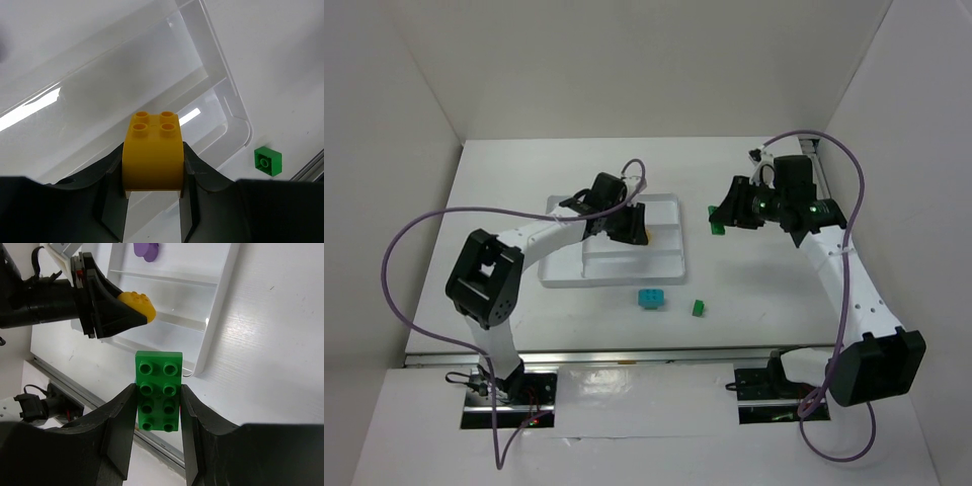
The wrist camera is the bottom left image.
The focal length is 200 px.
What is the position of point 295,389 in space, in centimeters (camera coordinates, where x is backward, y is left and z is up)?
(-29.4, -19.2, -4.0)

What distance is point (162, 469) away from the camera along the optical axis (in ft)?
1.430

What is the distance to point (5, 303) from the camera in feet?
0.796

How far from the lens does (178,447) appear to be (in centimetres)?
41.6

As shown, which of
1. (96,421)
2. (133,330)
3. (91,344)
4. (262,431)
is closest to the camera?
(262,431)

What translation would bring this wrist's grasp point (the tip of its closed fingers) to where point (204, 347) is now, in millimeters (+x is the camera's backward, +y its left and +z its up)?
(-192, -70, 45)

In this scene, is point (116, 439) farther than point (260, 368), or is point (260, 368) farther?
point (260, 368)

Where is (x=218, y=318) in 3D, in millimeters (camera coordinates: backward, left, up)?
(-349, -91, 78)

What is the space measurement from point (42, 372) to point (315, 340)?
77.8 cm

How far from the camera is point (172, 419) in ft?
0.483

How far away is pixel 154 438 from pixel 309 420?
30.0 cm

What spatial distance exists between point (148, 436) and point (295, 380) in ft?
1.061

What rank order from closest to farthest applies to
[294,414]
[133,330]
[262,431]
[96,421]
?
[262,431]
[96,421]
[294,414]
[133,330]

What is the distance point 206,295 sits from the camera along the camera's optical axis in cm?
35.7

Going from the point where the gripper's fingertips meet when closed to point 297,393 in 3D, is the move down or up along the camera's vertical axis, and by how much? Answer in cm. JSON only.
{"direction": "down", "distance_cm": 2.6}

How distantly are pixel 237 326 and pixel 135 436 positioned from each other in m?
0.343

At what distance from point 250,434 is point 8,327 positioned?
0.333 meters

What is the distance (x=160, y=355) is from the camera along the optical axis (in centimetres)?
13.5

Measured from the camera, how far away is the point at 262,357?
1.033 feet

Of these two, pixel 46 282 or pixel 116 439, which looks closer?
pixel 116 439

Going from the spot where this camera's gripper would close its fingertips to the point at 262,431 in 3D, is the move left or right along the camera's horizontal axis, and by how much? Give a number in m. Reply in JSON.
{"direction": "right", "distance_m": 0.022}

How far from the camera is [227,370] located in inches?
13.66

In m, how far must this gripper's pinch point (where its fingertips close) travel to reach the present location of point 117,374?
0.369

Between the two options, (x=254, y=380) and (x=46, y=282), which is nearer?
(x=46, y=282)

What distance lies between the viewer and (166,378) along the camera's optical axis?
0.135 metres

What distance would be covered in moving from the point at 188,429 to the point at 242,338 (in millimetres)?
276

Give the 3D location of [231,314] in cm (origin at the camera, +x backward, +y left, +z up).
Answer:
(-33.7, -11.0, 8.2)
